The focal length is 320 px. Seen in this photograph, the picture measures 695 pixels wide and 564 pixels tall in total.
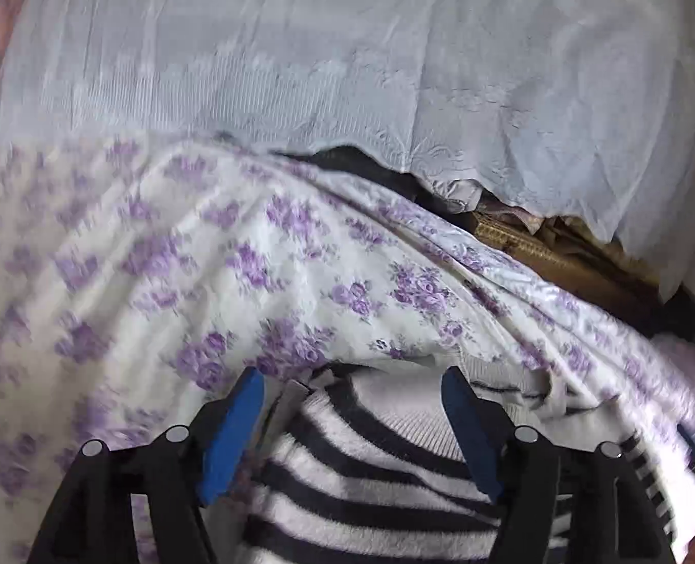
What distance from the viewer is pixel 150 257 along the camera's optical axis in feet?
0.737

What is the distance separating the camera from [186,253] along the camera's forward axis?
9.54 inches

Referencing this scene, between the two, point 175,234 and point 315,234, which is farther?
point 315,234

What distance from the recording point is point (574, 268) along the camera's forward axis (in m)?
0.538

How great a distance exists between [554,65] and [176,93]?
0.656 m

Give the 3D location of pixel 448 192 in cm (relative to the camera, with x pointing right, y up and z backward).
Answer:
(17.9, 16.0, -52.2)

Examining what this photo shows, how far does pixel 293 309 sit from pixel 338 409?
10.5 centimetres

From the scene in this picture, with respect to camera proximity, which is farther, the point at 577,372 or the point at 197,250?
the point at 577,372

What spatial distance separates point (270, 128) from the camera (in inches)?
18.83

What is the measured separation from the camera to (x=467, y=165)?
1.589 feet

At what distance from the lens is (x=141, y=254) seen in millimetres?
225

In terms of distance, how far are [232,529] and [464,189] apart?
565mm

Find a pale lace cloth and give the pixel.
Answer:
[357,60]

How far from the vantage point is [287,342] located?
0.229 m

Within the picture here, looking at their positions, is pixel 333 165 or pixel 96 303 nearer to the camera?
pixel 96 303

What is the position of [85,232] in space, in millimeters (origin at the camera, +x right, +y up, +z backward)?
(-251, 49, -218)

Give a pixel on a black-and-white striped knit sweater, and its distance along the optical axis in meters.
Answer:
(372, 474), 0.154 meters

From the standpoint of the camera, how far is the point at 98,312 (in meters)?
0.173

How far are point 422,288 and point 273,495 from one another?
24.5 centimetres
